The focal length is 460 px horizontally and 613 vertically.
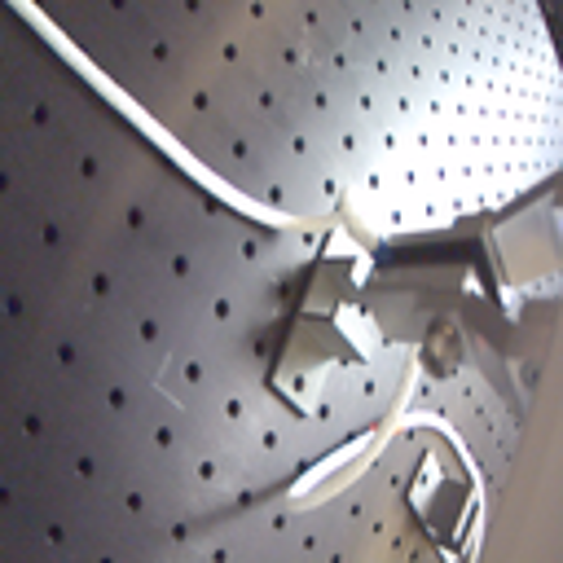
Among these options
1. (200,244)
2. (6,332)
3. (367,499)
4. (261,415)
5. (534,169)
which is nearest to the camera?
(6,332)

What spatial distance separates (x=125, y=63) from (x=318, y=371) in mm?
143

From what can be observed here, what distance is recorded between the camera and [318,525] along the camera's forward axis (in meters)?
0.241

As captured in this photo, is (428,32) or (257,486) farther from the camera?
(428,32)

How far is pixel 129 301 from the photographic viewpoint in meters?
0.179

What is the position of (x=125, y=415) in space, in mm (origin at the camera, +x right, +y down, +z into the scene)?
(-65, 40, 177)

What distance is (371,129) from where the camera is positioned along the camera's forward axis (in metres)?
0.260

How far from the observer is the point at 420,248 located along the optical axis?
0.126 meters

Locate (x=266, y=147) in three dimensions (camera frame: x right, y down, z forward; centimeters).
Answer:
(-0.9, -4.9, 21.6)

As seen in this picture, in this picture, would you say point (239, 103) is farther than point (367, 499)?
No

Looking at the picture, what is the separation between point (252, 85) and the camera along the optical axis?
21.1cm

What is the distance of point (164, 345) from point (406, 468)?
177 mm

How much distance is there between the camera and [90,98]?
0.544 feet

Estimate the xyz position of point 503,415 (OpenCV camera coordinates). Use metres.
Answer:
(0.191, 0.086, 0.369)

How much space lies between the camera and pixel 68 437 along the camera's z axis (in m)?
0.163

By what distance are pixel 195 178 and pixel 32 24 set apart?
83mm

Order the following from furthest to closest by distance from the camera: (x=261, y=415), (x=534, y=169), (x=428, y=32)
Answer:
(x=534, y=169) > (x=428, y=32) > (x=261, y=415)

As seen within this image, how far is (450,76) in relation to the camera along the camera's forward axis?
313 millimetres

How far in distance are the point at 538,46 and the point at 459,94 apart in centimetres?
19.7

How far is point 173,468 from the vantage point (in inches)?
7.50

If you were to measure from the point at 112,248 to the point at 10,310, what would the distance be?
0.151 feet

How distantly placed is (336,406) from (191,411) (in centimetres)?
8.6
